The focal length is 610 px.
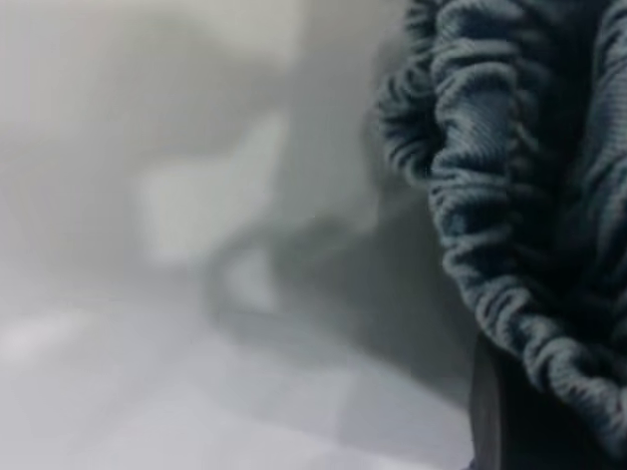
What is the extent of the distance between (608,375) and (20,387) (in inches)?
4.21

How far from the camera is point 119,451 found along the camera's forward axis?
0.410 feet

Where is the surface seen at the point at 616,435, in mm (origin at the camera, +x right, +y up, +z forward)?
(49, -32, 99)

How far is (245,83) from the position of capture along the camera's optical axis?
5.20 inches

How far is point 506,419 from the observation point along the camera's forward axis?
0.093 metres

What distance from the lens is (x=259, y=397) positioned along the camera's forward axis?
14.0 centimetres

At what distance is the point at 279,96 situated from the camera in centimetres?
13.6

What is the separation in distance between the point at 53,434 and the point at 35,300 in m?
0.026

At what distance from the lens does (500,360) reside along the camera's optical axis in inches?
4.42

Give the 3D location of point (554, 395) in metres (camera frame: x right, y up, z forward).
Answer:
(0.040, -0.026, 0.100)

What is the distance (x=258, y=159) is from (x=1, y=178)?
0.050 meters

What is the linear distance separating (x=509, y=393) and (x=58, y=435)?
0.084m

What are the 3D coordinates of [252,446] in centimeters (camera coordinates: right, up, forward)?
(-1.4, -4.8, 14.0)

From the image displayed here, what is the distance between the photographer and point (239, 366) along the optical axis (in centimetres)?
13.7

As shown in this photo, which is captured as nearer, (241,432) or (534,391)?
(534,391)

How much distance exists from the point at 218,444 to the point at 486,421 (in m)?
0.059

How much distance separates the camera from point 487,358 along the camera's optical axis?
11.7cm

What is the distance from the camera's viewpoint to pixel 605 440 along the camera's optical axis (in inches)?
3.98

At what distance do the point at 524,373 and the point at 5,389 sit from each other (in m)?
0.094
